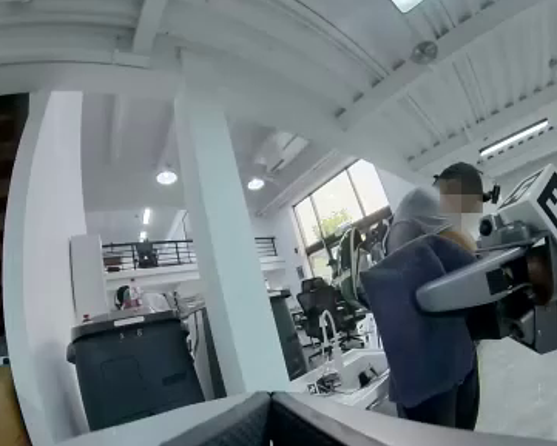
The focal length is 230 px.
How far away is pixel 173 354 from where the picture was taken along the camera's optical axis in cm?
88.5

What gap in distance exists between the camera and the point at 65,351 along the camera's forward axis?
0.893 metres

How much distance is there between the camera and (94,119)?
8.064ft

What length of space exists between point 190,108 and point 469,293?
1.364 m

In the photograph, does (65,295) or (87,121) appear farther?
(87,121)

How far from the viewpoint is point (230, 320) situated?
802mm

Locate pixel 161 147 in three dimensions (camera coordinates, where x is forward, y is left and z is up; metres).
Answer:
(3.418, 1.776, 1.234)

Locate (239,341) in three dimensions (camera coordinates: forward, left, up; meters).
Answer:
(0.781, 0.144, -0.439)

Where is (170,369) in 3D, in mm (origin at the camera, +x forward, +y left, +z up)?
(836, 489, -636)

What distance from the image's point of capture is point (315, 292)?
286.1cm

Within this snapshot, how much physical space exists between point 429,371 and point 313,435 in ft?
0.524

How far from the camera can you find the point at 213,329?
3.043 feet

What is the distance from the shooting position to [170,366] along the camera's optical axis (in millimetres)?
846

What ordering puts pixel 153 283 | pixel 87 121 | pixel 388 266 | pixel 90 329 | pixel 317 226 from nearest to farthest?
pixel 388 266, pixel 90 329, pixel 87 121, pixel 153 283, pixel 317 226

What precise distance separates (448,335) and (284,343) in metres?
1.393

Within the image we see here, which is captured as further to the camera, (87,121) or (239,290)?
(87,121)

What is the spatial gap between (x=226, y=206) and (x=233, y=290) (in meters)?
0.377

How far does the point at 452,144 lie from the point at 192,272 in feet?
20.363

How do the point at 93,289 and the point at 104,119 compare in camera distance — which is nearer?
the point at 93,289

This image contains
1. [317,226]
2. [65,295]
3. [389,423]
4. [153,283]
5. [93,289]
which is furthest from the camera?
[317,226]

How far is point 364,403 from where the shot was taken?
68.4 cm

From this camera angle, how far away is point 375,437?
0.050 m

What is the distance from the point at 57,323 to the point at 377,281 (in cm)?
155.6
